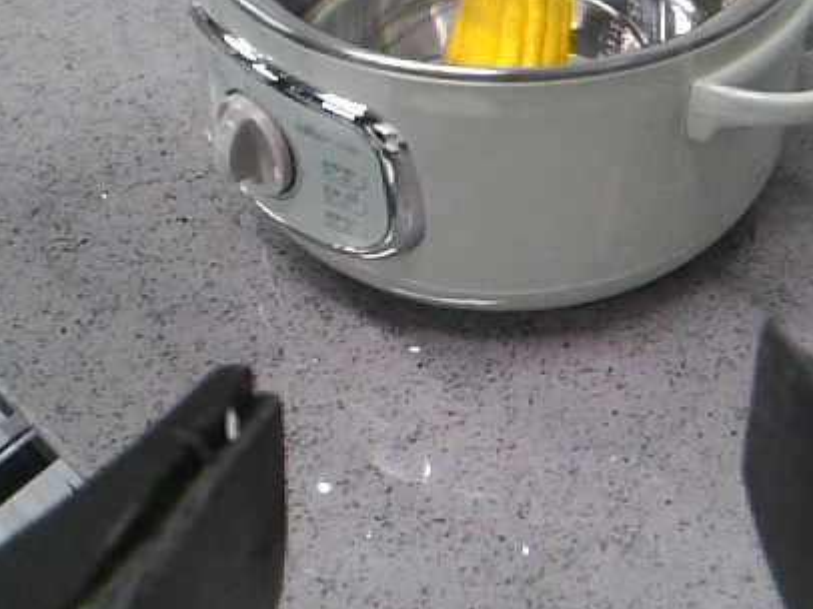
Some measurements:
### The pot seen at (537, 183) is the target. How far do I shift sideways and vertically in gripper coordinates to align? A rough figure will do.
right by 0.01m, down by 0.05m

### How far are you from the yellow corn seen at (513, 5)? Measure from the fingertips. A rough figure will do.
0.29m

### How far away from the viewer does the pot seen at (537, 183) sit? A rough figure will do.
0.32m

